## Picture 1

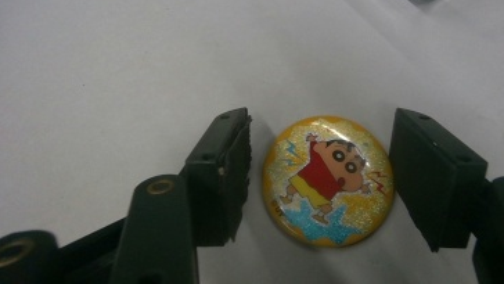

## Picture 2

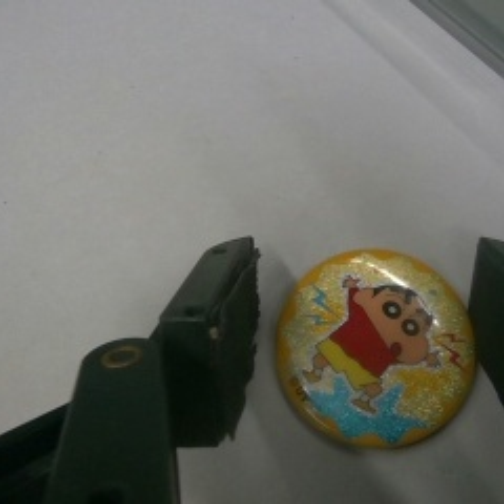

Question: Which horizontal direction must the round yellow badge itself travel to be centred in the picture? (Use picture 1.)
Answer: Left

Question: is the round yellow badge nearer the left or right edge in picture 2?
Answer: Right

